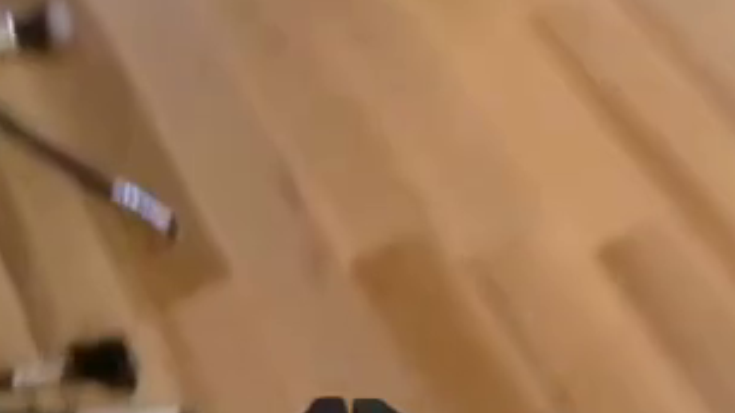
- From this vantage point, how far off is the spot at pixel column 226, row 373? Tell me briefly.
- The spot at pixel column 226, row 373 sits about 307 mm away.
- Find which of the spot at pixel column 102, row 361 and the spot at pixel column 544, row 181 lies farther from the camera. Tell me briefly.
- Looks like the spot at pixel column 544, row 181.
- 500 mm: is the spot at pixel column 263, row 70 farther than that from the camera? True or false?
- false
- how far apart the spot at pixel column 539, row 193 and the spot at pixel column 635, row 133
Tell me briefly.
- Straight line: 53 mm.
